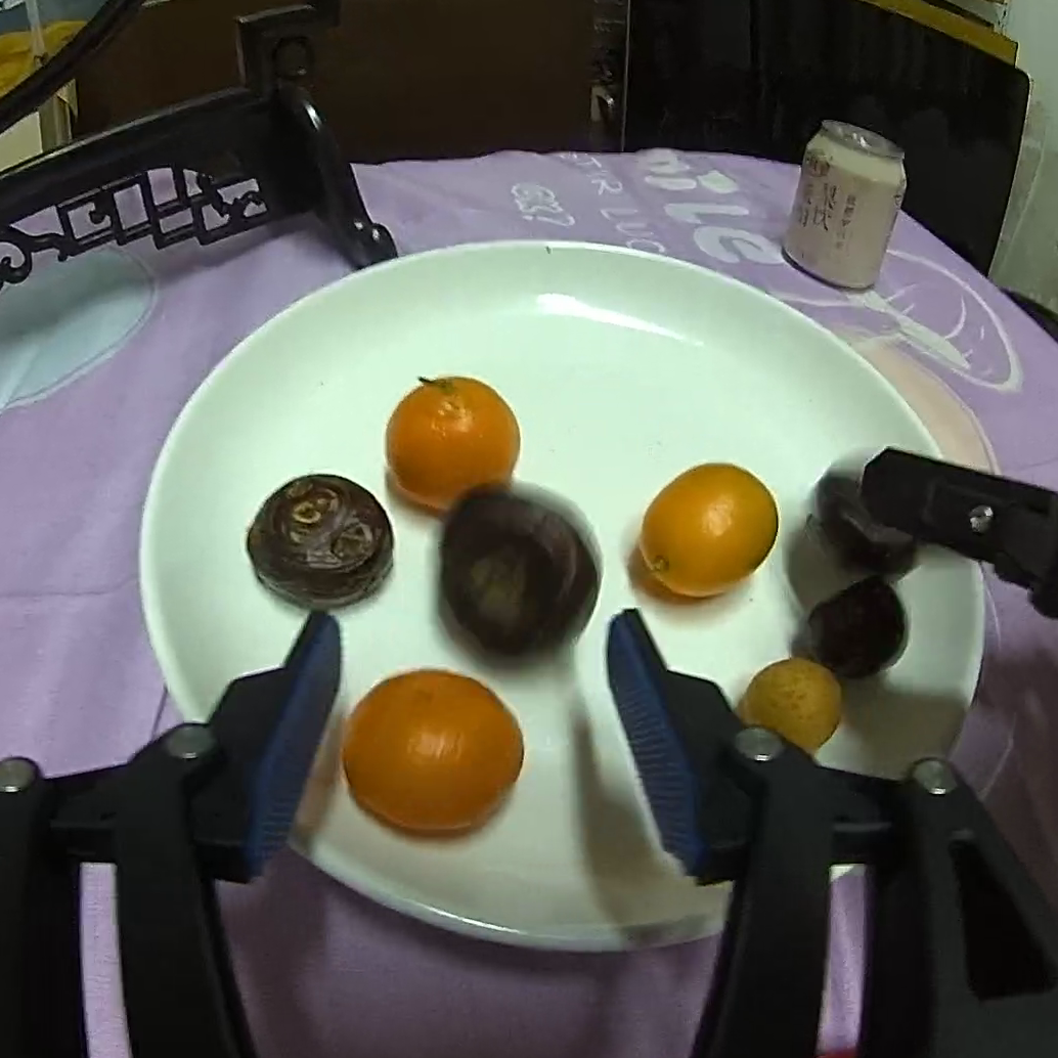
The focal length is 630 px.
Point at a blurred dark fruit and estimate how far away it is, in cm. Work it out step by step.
Position in the image: (519, 571)
Edges: (519, 489), (519, 660)
Size in the image = 660 - 489 = 171 px
Physical size ≈ 4.1 cm
Distance from the camera = focal length × physical size / size in the image = 630 × 4.1 / 171 = 15.1 cm
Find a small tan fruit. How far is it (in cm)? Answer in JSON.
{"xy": [789, 702], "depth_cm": 12.8}
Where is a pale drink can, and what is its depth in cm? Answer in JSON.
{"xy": [844, 206], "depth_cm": 28.6}
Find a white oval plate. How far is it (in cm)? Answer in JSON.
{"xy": [574, 314], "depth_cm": 25.8}
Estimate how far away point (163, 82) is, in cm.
76.8
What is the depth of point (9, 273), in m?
0.25
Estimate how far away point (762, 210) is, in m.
0.38
